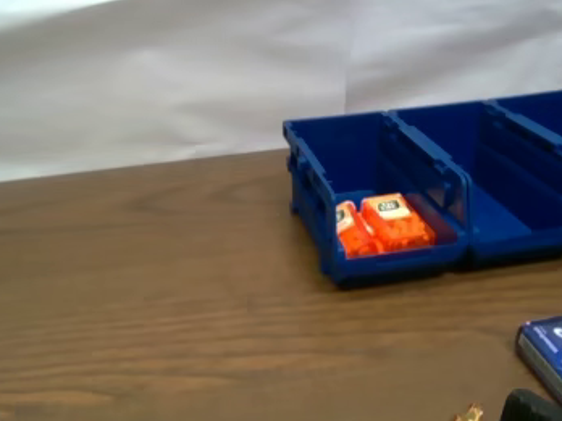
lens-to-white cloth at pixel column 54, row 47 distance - 53.3 cm
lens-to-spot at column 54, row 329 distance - 36.6 cm
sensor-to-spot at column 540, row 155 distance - 44.6 cm
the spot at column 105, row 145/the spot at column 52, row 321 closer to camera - the spot at column 52, row 321
